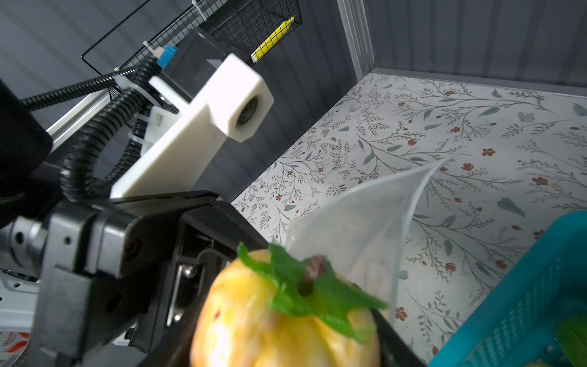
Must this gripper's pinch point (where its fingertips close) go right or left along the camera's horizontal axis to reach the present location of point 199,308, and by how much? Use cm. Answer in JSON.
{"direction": "left", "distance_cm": 2.6}

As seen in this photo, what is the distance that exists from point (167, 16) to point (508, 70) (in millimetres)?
696

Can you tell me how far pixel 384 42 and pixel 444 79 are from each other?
0.210 metres

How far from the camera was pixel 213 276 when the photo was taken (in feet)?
0.358

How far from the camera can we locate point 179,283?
9.4 cm

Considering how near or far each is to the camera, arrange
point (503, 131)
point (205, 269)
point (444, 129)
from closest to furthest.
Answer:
point (205, 269) < point (503, 131) < point (444, 129)

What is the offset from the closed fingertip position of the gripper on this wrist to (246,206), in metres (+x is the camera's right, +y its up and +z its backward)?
(-0.102, -0.024, -0.483)

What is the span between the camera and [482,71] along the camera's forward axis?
45.4 cm

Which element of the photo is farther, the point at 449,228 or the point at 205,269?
the point at 449,228

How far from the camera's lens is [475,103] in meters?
0.410

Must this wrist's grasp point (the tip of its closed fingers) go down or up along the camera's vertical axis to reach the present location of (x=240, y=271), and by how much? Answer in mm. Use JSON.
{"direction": "up", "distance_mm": 25}

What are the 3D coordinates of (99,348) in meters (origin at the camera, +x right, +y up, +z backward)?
(-0.070, -0.061, -0.079)

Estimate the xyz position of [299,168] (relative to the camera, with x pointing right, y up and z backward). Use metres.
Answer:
(0.045, 0.024, -0.559)

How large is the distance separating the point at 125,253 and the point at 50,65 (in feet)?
1.697

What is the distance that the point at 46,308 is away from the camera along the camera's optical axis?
0.233 ft

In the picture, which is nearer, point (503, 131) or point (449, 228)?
point (449, 228)

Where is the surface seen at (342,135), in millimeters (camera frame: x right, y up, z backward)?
(159, 107, -551)

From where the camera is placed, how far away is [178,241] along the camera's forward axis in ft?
0.307

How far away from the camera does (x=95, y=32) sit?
0.377m

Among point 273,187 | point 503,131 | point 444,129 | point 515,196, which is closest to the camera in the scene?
point 515,196

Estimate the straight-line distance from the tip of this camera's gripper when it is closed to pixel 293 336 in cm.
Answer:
4.4

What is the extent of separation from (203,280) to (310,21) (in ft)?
2.150

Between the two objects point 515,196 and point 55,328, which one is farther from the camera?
point 515,196

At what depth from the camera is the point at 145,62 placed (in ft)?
0.369

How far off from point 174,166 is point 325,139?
0.510m

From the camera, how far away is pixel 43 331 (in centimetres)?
7.1
